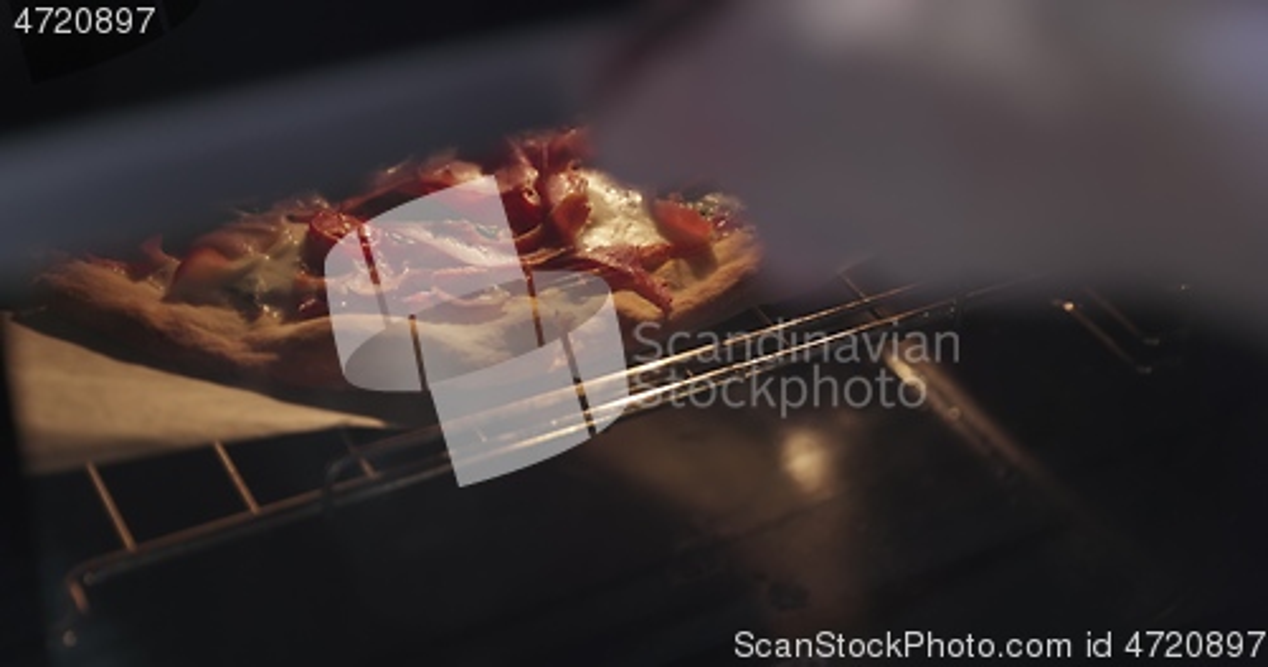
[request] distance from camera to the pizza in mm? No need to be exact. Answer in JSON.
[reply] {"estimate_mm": 885}
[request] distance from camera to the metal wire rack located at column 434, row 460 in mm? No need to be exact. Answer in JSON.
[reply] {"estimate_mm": 849}
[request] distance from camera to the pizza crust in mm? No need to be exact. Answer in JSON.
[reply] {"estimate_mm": 862}
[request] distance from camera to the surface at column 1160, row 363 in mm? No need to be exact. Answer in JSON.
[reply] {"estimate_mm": 932}
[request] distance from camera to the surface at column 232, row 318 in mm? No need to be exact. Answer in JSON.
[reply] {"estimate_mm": 873}
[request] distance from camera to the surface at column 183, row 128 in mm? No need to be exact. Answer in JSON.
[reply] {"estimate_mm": 935}
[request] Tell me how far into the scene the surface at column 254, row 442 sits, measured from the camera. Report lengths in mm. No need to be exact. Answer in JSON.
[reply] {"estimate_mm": 871}
